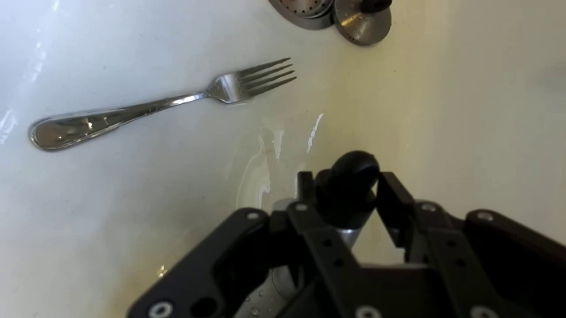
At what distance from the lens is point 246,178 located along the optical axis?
0.303 meters

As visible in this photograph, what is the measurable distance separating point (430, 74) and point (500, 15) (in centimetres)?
19.2

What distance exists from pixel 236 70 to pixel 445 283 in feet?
0.878

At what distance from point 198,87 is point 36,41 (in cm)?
11.8

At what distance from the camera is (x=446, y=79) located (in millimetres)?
436

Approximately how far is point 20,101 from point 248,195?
18.5cm

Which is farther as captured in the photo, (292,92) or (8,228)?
(292,92)

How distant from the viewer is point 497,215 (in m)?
0.120

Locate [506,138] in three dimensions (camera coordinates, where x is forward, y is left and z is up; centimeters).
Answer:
(48.6, -33.1, 3.3)

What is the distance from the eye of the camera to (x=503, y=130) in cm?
48.4

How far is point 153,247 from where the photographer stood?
0.863 feet

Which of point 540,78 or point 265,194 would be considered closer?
point 265,194

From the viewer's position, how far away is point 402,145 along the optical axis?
0.394m

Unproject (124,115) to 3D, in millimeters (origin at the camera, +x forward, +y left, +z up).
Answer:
(257, 127, 36)

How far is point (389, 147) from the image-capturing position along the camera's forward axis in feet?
1.262

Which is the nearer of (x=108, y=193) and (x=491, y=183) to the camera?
(x=108, y=193)

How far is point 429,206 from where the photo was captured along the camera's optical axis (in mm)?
127

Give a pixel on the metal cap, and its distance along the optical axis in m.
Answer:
(360, 27), 0.367 m
